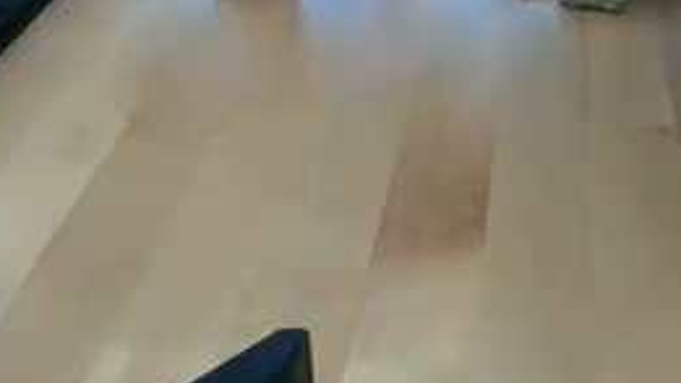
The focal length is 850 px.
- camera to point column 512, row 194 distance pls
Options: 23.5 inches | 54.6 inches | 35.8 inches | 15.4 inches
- 15.4 inches
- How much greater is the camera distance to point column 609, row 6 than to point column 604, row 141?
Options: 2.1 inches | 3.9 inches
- 3.9 inches
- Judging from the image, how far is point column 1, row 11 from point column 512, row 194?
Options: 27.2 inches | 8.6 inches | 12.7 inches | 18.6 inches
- 12.7 inches
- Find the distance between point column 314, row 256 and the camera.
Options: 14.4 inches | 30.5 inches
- 14.4 inches
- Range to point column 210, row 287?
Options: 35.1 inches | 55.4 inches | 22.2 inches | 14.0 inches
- 14.0 inches
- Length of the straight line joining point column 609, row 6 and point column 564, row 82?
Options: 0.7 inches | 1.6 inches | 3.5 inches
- 3.5 inches
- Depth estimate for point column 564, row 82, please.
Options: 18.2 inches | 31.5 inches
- 18.2 inches
